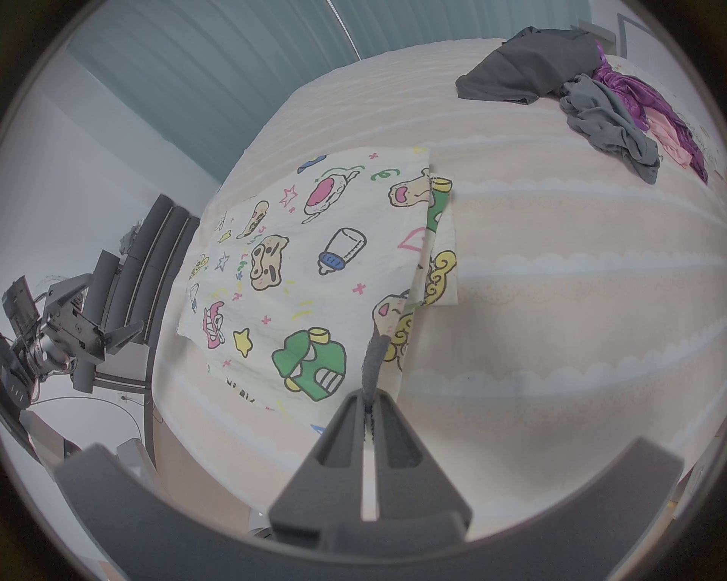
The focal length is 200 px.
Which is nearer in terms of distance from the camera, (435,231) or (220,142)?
(435,231)

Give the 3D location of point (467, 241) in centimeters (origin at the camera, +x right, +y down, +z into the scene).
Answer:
(7.6, -3.7, 13.1)

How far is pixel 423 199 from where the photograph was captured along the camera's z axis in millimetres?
110

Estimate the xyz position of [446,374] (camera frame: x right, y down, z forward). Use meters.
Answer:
(0.050, 0.049, 0.106)

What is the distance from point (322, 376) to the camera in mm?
96

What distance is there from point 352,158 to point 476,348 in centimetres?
16.4

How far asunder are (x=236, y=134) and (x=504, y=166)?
198.6cm

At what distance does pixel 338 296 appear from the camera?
111 mm

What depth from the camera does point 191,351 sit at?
21.5 cm

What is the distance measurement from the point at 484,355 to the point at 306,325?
0.351 ft

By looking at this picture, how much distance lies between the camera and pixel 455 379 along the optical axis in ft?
0.34

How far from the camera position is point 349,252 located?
117 mm

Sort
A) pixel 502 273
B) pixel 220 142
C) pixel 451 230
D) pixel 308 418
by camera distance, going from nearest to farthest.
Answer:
pixel 308 418, pixel 502 273, pixel 451 230, pixel 220 142

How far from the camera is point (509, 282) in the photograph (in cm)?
10.9

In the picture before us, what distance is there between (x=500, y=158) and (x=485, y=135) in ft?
0.15

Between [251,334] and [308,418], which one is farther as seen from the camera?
[251,334]

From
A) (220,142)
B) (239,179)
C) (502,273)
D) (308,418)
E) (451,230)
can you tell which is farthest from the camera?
(220,142)

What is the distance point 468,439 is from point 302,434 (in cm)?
11.2

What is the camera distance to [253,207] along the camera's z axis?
0.19 metres

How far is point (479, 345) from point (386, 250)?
3.12 inches

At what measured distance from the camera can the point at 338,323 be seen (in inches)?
4.16

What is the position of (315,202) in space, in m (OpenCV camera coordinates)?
(-0.036, -0.068, 0.139)

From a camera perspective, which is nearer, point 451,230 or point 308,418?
point 308,418
